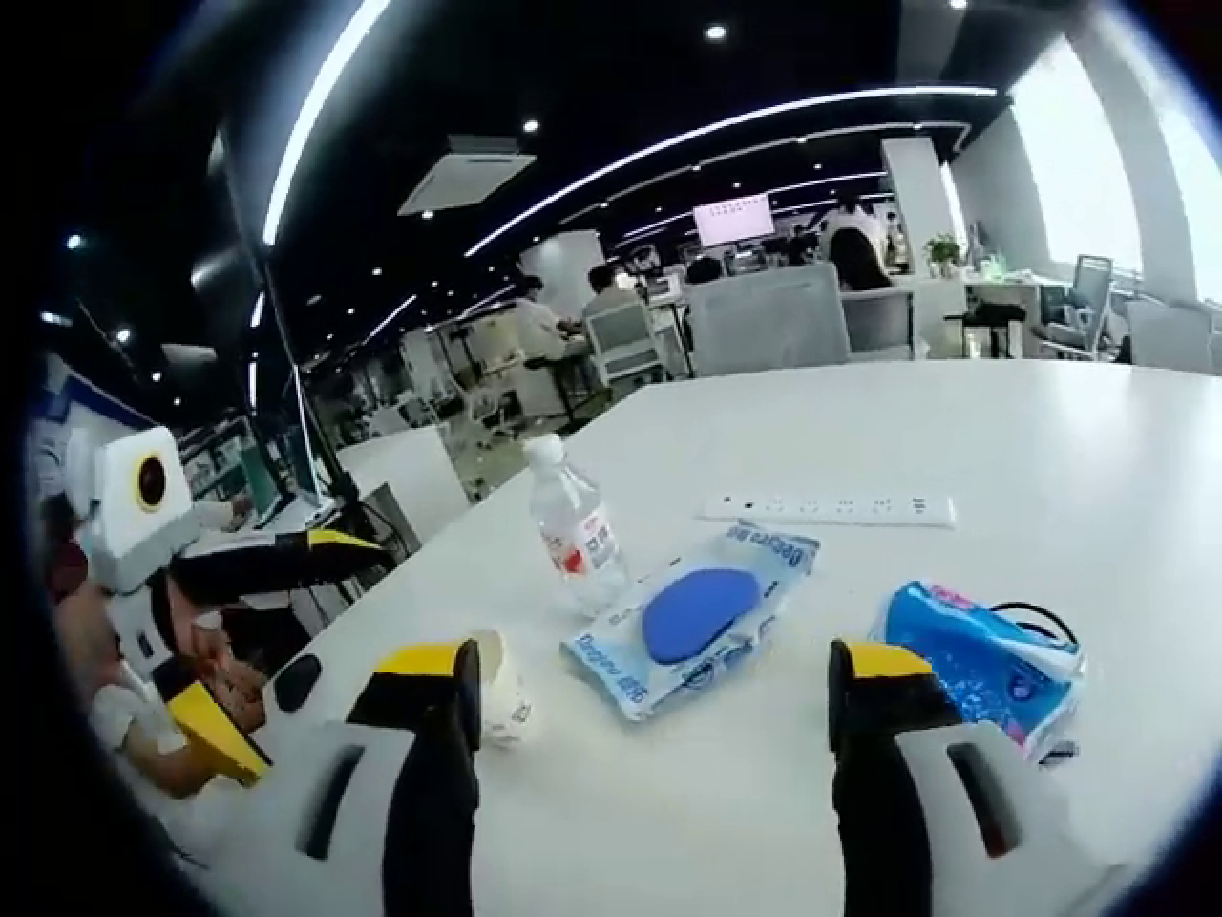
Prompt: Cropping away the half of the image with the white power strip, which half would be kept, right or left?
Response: left

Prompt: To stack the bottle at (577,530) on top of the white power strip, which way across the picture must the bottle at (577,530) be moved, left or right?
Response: right

